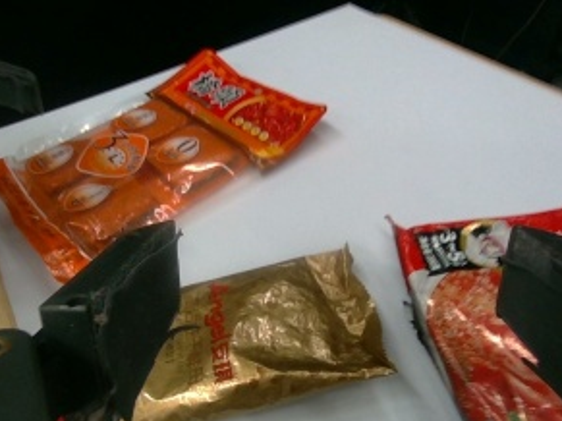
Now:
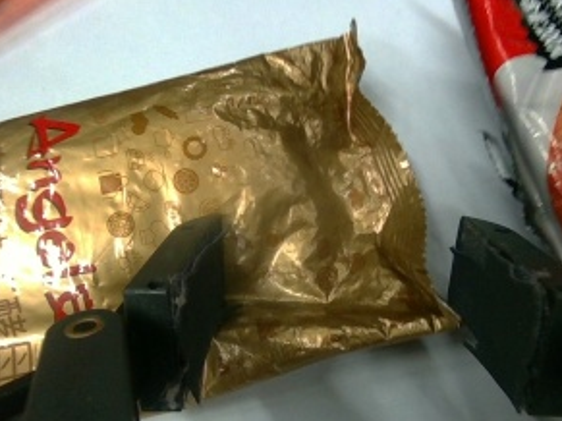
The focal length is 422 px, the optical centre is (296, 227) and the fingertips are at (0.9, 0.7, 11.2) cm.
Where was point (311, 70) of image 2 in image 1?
[328, 268]
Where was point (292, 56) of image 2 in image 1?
[317, 258]
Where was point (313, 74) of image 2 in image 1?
[329, 270]
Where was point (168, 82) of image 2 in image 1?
[265, 267]
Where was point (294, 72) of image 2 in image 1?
[318, 265]
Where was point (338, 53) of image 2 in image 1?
[339, 257]
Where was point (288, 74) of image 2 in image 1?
[315, 266]
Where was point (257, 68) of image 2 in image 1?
[301, 263]
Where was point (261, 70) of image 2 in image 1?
[303, 264]
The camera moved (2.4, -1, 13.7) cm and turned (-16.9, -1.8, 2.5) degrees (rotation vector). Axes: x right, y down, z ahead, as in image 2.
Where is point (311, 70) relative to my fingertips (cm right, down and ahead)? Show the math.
Same point in image 1: (328, 268)
Lens distortion: small
With the camera's turn undone = (328, 268) rotated by (16.9, 1.8, -2.5) degrees = (341, 140)
Disparity in y = 140 − 70 = 70 px
Pixels from centre = 140 − 227 = -87 px
Depth = (focal length × move down − pixels from centre × move ahead) ÷ disparity = (422 × (-1) − (-87) × 13.7) ÷ 70 = (-422 − (-1191.9)) ÷ 70 = 769.9 ÷ 70 = 11.0 cm
Right of the camera = (x − centre x) × depth ÷ focal length = (311 − 296) × 11.0 ÷ 422 = 0.4 cm
Down from the camera = (y − centre y) × depth ÷ focal length = (70 − 227) × 11.0 ÷ 422 = -4.1 cm
Offset = (right, down, depth) − fingertips = (0.4, -4.1, 11.0) − (0.9, 0.7, 11.2) = (-0.5, -4.8, -0.2) cm
If I closed now, would that point be between the fingertips? no
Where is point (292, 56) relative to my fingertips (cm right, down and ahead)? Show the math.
Same point in image 1: (317, 258)
Lens distortion: small
With the camera's turn undone = (317, 258) rotated by (16.9, 1.8, -2.5) degrees = (330, 131)
Disparity in y = 131 − 56 = 75 px
Pixels from centre = 131 − 227 = -96 px
Depth = (focal length × move down − pixels from centre × move ahead) ÷ disparity = (422 × (-1) − (-96) × 13.7) ÷ 75 = (-422 − (-1315.2)) ÷ 75 = 893.2 ÷ 75 = 11.9 cm
Right of the camera = (x − centre x) × depth ÷ focal length = (292 − 296) × 11.9 ÷ 422 = -0.1 cm
Down from the camera = (y − centre y) × depth ÷ focal length = (56 − 227) × 11.9 ÷ 422 = -4.8 cm
Offset = (right, down, depth) − fingertips = (-0.1, -4.8, 11.9) − (0.9, 0.7, 11.2) = (-1.0, -5.5, 0.7) cm
If I closed now, would that point be between the fingertips? no
